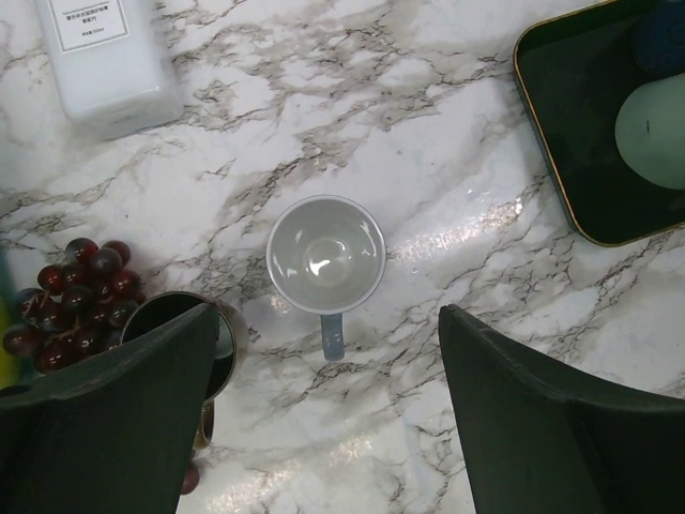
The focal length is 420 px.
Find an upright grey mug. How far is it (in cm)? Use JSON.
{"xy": [326, 256], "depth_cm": 32.8}
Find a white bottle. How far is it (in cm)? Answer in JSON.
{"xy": [108, 55], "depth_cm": 29.0}
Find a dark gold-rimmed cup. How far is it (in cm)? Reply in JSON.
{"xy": [161, 310], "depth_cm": 24.3}
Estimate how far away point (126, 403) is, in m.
0.089
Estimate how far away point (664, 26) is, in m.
0.317
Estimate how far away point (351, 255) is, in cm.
32.9
